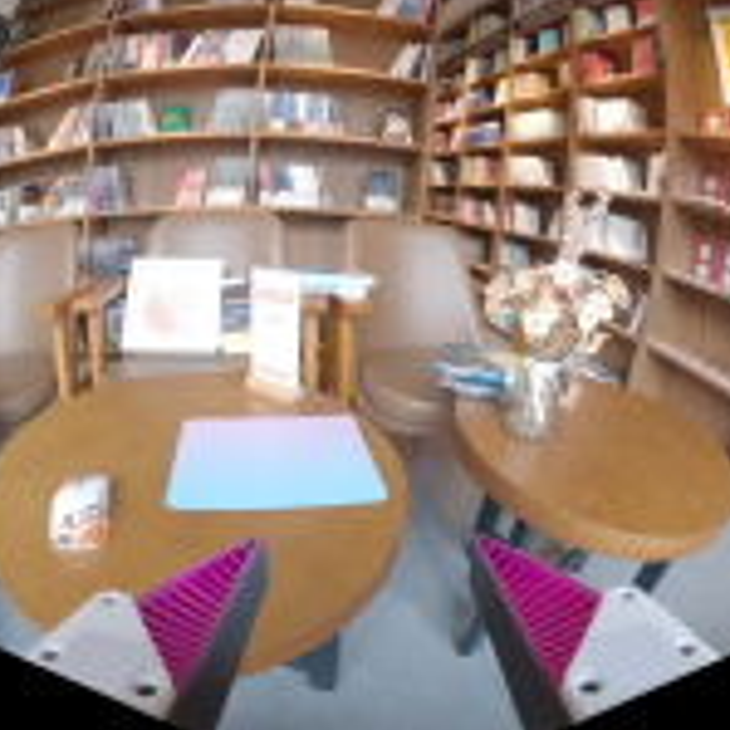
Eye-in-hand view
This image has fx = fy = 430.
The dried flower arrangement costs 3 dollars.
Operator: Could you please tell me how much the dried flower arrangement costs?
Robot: The dried flower arrangement costs 3 dollars.
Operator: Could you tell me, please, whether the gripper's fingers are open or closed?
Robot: Open
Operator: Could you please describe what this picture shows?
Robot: A gripper with two pink-lined fingers faces two round wooden tables, with chairs and tall shelves full of books behind them.
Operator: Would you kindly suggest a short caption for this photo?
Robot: Gripper in a book-lined seating area
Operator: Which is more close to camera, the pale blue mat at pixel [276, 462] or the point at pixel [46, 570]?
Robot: the point at pixel [46, 570]
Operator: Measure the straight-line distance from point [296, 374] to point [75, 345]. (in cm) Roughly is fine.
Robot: 82 centimetres
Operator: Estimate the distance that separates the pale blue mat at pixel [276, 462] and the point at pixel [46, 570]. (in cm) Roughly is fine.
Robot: 33 centimetres
